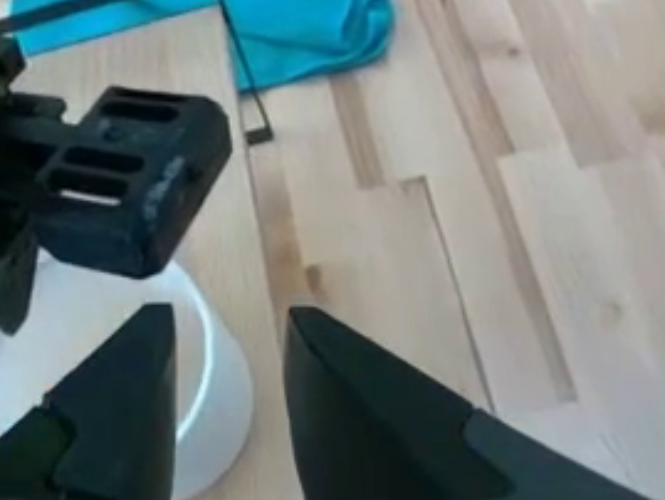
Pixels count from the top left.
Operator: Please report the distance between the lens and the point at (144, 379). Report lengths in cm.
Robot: About 8.0 centimeters.
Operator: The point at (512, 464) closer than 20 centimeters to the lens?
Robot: Yes.
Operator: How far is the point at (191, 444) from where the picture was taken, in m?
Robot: I'd estimate 0.270 meters.
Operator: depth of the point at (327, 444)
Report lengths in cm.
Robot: Looks like 8.8 centimeters.
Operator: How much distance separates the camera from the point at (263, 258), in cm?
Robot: It's roughly 37.4 centimeters from the lens.
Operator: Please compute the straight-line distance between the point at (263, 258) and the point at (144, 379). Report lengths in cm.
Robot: Approximately 29.5 centimeters.
